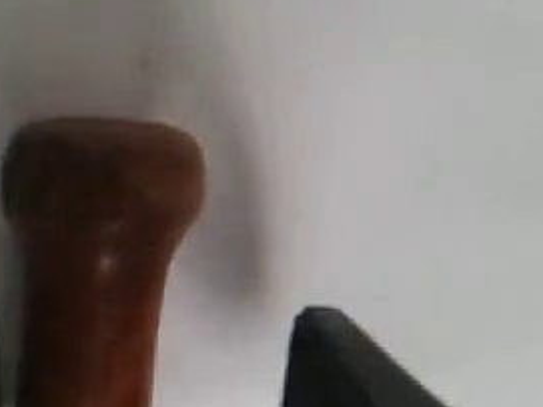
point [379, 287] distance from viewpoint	0.144 m
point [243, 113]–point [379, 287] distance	0.032 m
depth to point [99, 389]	0.112 m
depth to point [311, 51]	0.135 m
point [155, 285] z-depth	0.115 m
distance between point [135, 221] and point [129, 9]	0.032 m
